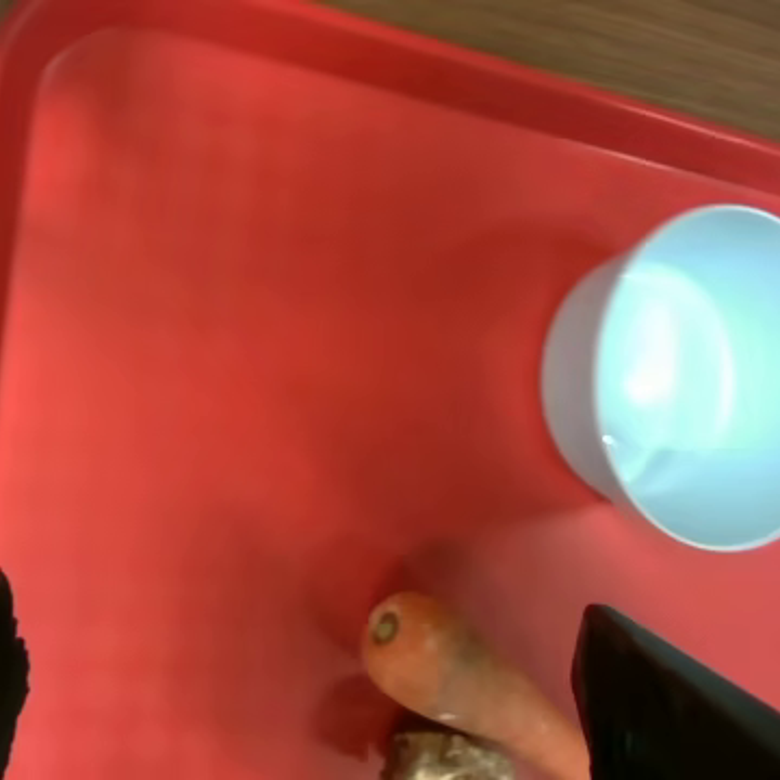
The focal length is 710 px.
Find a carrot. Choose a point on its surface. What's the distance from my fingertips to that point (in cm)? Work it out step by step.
Where the fingertips would meet: pixel (293, 641), depth ~ 9.5 cm
Carrot: pixel (432, 661), depth ~ 22.6 cm
Ahead = object depth - fingertip depth = 22.6 - 9.5 = 13.1 cm
Right of the fingertips ~ 4.3 cm
Down from the fingertips ~ 5.3 cm
Total distance = sqrt(ahead**2 + right**2 + down**2) = sqrt(13.1**2 + 4.3**2 + 5.3**2) = 14.8 cm
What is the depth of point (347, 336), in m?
0.252
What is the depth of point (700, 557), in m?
0.301
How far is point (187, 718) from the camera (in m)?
0.237
